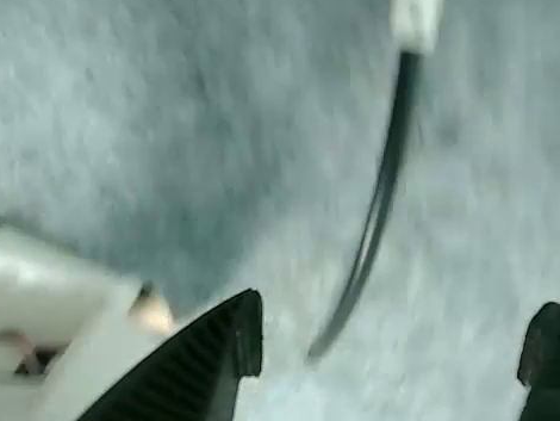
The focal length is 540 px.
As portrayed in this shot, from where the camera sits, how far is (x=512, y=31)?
0.13 meters

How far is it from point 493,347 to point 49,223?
0.16m

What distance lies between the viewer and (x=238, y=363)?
0.12m

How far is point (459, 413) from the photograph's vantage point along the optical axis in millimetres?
204

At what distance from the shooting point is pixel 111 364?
16.1 centimetres

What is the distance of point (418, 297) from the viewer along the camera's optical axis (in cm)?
18.0

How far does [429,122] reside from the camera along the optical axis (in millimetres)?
149

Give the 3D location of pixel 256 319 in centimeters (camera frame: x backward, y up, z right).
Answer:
(-12.1, -2.4, -0.5)

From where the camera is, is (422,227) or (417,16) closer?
(417,16)

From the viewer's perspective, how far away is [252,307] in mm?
121

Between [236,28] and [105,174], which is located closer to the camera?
[236,28]

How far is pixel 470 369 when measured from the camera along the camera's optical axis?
0.19 metres

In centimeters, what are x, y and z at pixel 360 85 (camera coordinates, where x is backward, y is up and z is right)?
(-14.7, 3.5, 2.2)

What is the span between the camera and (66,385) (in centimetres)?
15.0

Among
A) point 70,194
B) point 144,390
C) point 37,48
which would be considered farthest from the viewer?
point 70,194

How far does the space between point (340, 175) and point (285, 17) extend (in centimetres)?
4.9

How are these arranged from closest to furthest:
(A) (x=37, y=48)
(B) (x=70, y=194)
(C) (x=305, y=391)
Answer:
(A) (x=37, y=48), (B) (x=70, y=194), (C) (x=305, y=391)

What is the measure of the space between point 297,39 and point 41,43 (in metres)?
0.07

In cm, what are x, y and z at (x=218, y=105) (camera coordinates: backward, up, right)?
(-15.8, 3.1, -1.8)

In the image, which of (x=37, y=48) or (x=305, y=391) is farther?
(x=305, y=391)

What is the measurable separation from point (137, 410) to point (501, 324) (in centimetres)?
13.2

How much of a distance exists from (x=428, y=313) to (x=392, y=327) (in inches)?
0.55

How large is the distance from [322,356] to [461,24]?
125mm
